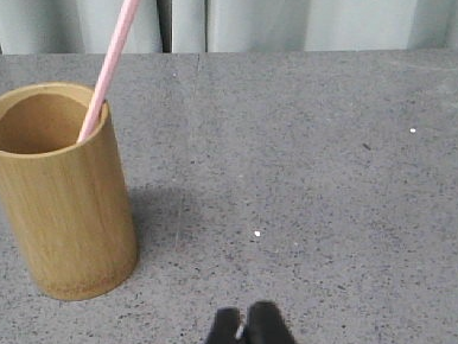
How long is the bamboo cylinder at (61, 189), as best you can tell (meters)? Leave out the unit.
0.148
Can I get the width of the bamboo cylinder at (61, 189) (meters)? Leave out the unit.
0.075
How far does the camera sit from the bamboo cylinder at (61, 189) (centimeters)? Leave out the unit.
34.2
